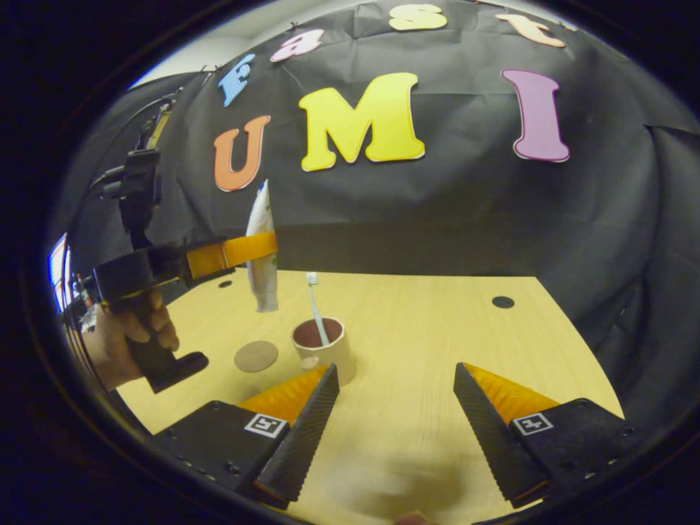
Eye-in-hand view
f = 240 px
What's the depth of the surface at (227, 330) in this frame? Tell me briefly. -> Close to 0.476 meters.
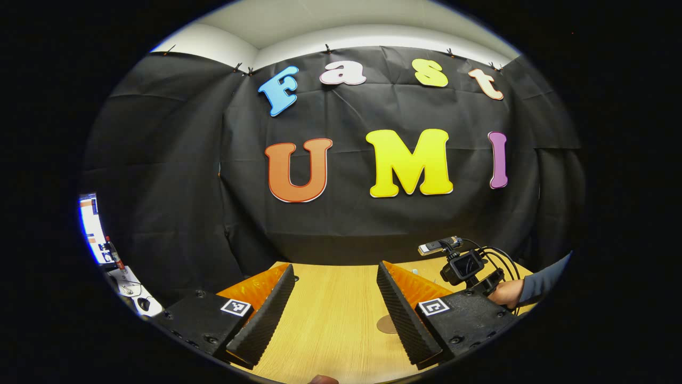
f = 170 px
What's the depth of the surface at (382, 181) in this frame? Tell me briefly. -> Close to 0.622 meters.
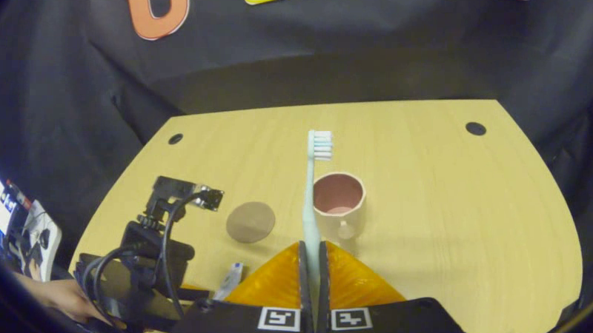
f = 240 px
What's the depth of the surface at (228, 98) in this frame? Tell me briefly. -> Close to 0.697 meters.
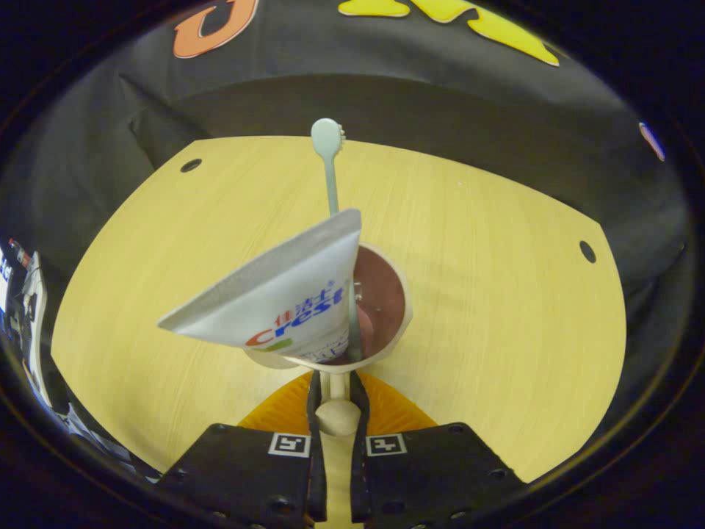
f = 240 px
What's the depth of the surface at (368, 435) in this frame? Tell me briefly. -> Close to 0.067 meters.
